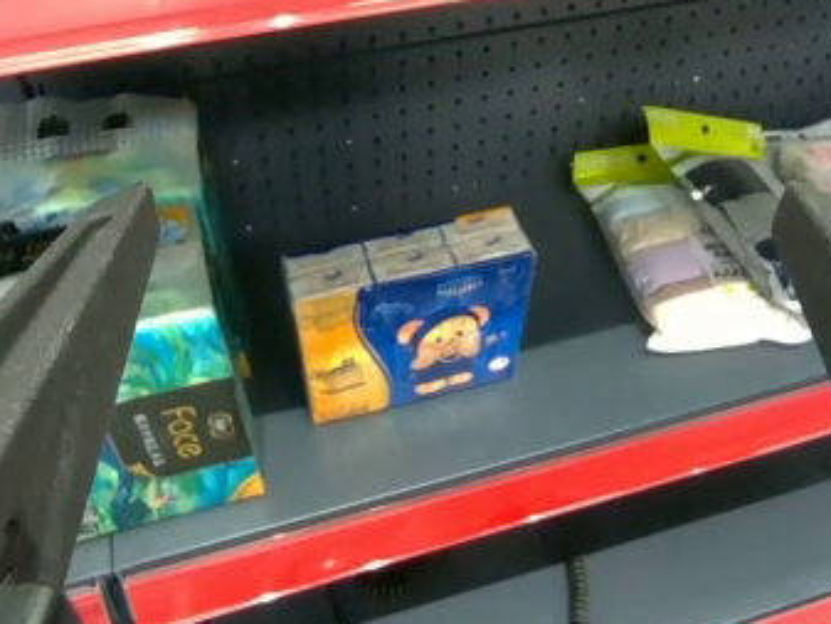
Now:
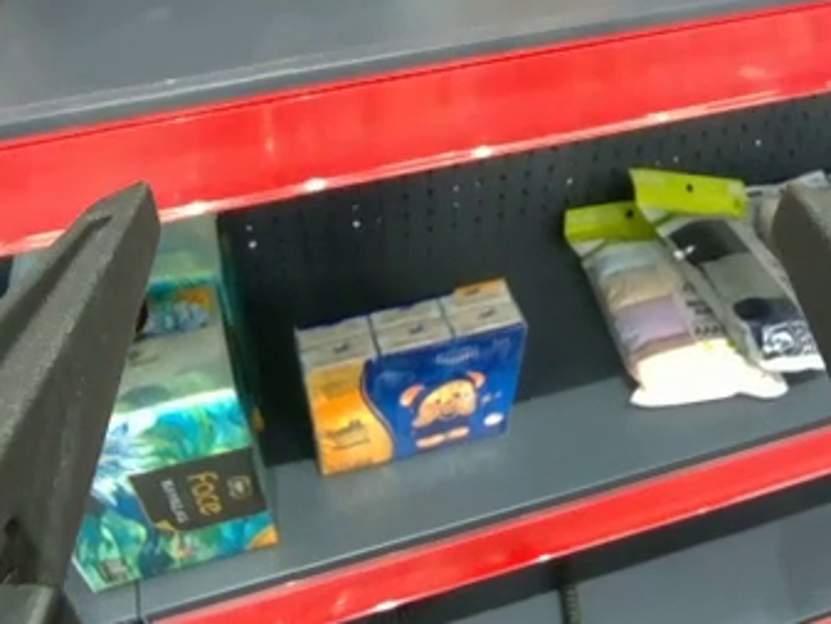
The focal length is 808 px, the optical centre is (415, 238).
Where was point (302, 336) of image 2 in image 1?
[290, 264]
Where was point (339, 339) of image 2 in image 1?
[330, 266]
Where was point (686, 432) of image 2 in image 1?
[705, 380]
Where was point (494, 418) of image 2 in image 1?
[499, 362]
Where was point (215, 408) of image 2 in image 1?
[191, 329]
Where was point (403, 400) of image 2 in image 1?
[400, 337]
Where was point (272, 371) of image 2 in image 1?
[259, 314]
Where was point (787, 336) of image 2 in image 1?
hidden
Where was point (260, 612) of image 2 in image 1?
[244, 569]
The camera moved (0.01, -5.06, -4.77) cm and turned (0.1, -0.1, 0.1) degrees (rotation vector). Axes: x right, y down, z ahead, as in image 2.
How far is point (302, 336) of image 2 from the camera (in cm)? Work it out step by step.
Same point in image 1: (290, 264)
Lens distortion: small
Without the rotation = (290, 264) rotated by (-0.1, 0.1, -0.1) degrees = (291, 266)
Disparity in y = 266 - 336 = -70 px
Pixels from centre = 266 - 238 = 28 px
Depth = (focal length * move down - pixels from centre * move ahead) / disparity = (808 * (-5.06) - 28 * (-4.77)) / (-70) = (-4088.48 - (-133.56)) / (-70) = -3954.92 / (-70) = 56.5 cm
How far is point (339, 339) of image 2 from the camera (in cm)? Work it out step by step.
Same point in image 1: (330, 266)
Lens distortion: small
Without the rotation = (330, 266) rotated by (-0.1, 0.1, -0.1) degrees = (331, 268)
Disparity in y = 268 - 339 = -71 px
Pixels from centre = 268 - 238 = 30 px
Depth = (focal length * move down - pixels from centre * move ahead) / disparity = (808 * (-5.06) - 30 * (-4.77)) / (-71) = (-4088.48 - (-143.1)) / (-71) = -3945.38 / (-71) = 55.6 cm
